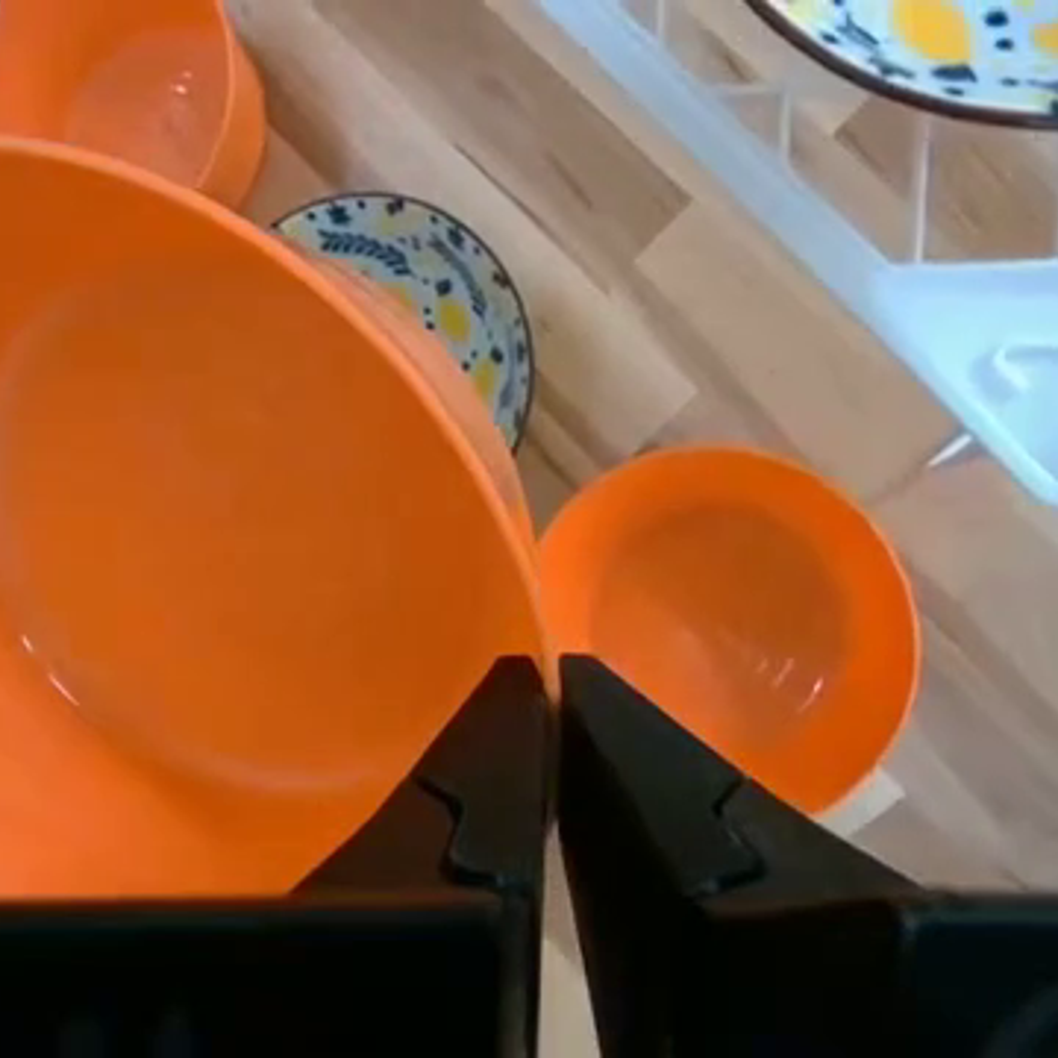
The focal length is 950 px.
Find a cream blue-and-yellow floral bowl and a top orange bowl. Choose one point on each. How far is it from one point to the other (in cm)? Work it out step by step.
Cream blue-and-yellow floral bowl: at (377, 233), depth ≈ 32.0 cm
Top orange bowl: at (724, 577), depth ≈ 32.6 cm
Gap in the image plane ≈ 16.6 cm
Depth gap = 32.6 - 32.0 = 0.6 cm
Straight-line distance = sqrt(gap in the image plane^2 + depth gap^2) = sqrt(16.6^2 + 0.6^2) = 16.6 cm
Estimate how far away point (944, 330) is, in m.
0.172
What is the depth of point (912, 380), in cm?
30.8
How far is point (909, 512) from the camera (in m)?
0.310
